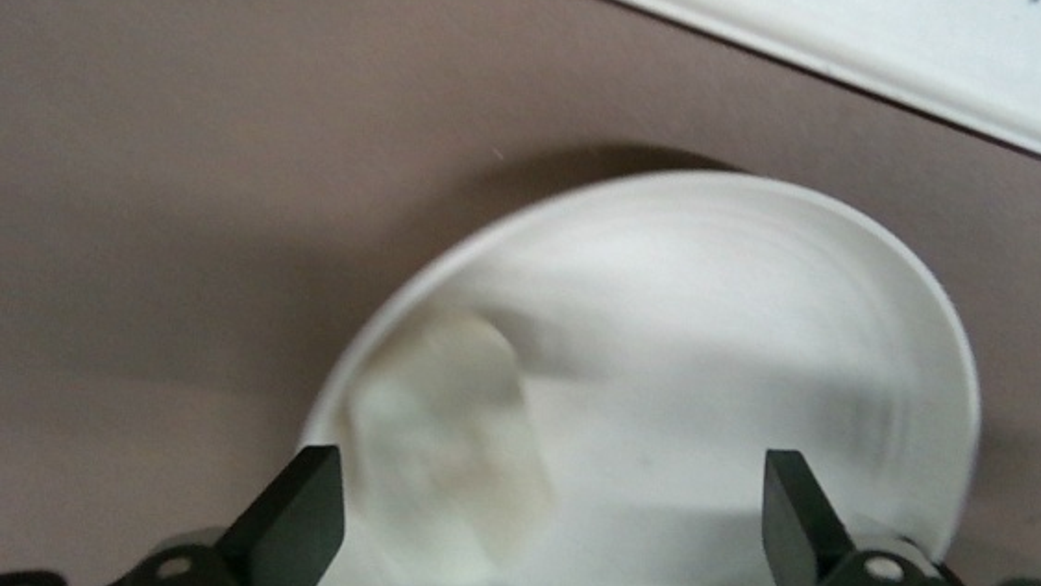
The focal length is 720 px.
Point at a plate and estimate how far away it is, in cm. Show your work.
Location: (696, 322)
Edge pixels: (313, 414), (977, 414)
Size in pixels = 977 - 313 = 664 px
Actual size ~ 18.9 cm
Depth = focal length * actual size / size in pixels = 720 * 18.9 / 664 = 20.5 cm
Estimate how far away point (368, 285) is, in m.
0.192
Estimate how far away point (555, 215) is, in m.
0.185
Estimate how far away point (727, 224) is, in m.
0.195
